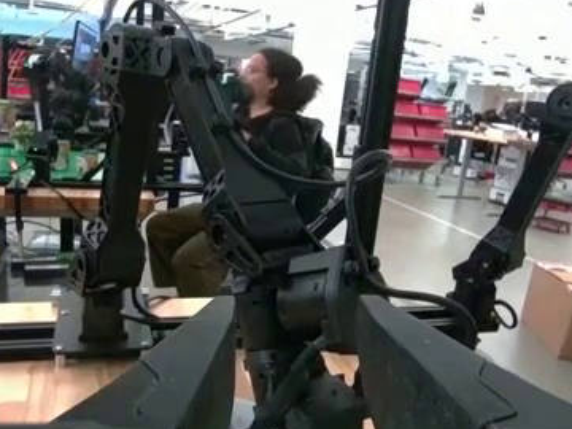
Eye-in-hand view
What distance is point <477, 53> from the camera at? Roughly is fine. 5.7 m
Tell me which of point <296, 297> and point <504, 27> sits nearer to the lens. point <296, 297>
What's the range from the camera to point <170, 239>? Roughly is fine. 2.3 m
I'd like the distance from the camera to point <30, 178>. Roughly is fine. 1.7 m
From the camera's point of view, is point <558, 269> more than 2 m away? Reply YES or NO. YES
is point <499, 382> closer than 0.03 m to the camera
Reply YES or NO. NO
Between point <170, 239> and point <30, 178>, what's the distance? Roughly is fine. 0.8 m
